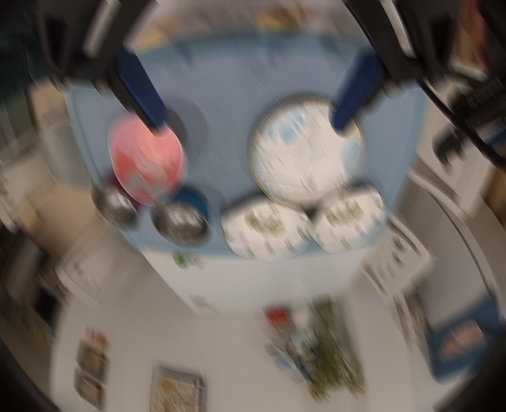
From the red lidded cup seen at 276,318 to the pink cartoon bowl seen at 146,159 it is 86 cm.
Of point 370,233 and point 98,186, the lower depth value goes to point 98,186.
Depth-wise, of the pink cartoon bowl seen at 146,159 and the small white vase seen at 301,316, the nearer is the pink cartoon bowl.
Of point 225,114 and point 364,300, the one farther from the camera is point 364,300.
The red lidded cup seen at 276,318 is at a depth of 77 cm.
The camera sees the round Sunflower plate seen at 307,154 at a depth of 33 cm.
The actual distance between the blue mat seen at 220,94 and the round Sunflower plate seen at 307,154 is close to 18 cm.
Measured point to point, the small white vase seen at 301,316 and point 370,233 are 55 cm apart.
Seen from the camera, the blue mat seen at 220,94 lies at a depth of 28 cm.
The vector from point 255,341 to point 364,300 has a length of 57 cm.
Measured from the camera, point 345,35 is 21 cm away.
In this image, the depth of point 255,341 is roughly 76 cm.
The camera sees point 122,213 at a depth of 37 cm.
